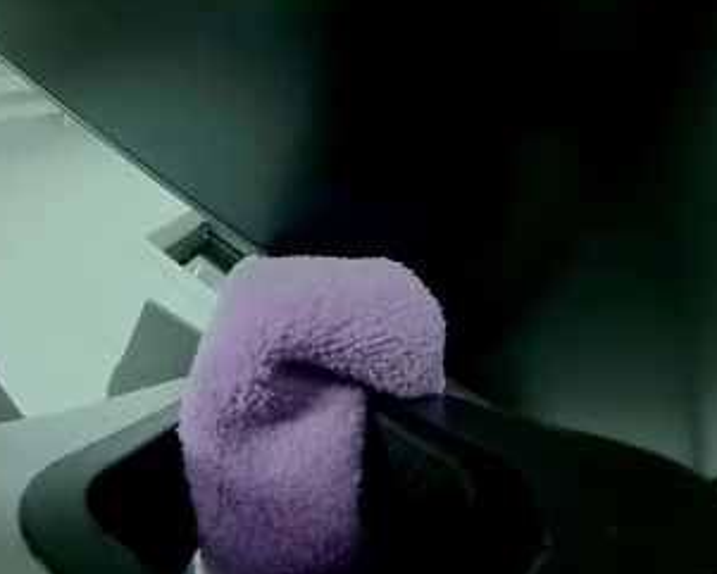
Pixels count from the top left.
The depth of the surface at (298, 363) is 7 centimetres.
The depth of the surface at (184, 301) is 169 centimetres.
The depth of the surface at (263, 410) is 7 centimetres.
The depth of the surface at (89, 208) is 161 centimetres.
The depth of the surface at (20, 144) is 148 centimetres.
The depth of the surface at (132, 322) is 142 centimetres.
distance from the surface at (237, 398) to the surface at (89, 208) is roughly 216 centimetres
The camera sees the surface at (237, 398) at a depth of 7 centimetres.
